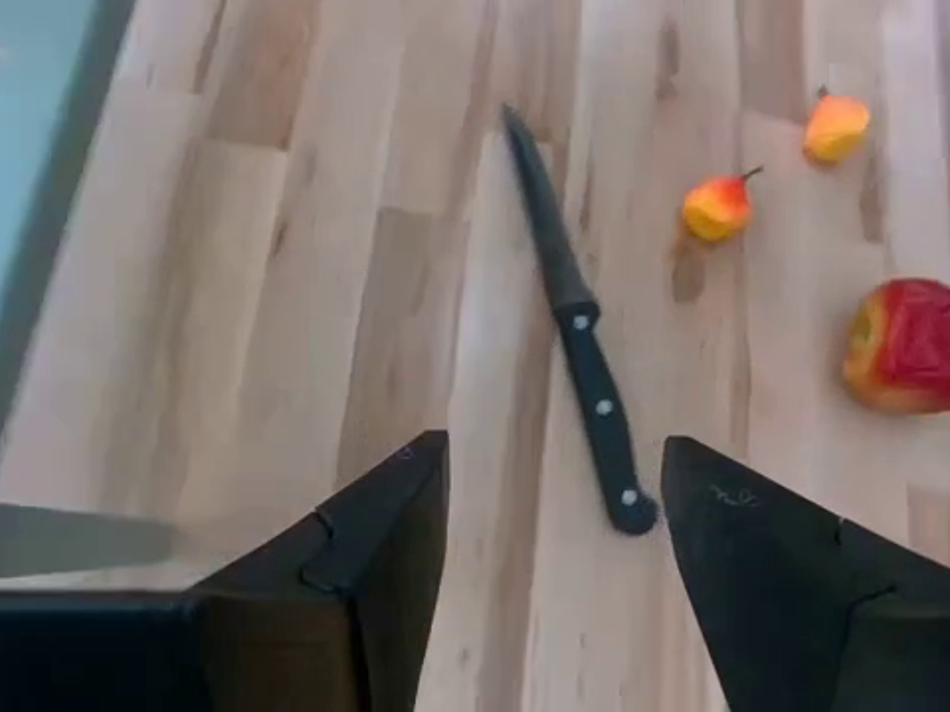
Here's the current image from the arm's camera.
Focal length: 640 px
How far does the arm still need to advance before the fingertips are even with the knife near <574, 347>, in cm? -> 17.5 centimeters along the approach axis.
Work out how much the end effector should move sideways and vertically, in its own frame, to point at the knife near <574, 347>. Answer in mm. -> The gripper should go 23 millimeters right and 36 millimeters down.
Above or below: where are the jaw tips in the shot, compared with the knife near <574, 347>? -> In the shot, the jaw tips are below the knife near <574, 347>.
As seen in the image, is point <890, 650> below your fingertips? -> Yes.
